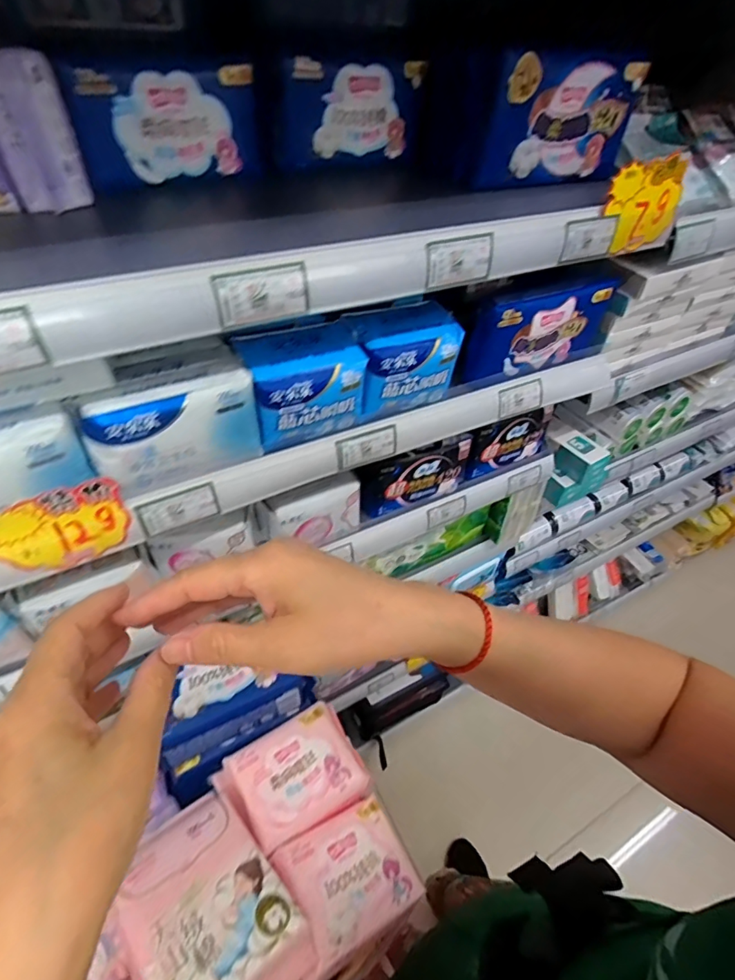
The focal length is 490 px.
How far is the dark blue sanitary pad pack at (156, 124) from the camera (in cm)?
38.8
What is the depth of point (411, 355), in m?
0.446
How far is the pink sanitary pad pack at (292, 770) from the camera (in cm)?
43.7
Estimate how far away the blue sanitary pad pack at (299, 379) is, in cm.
44.3
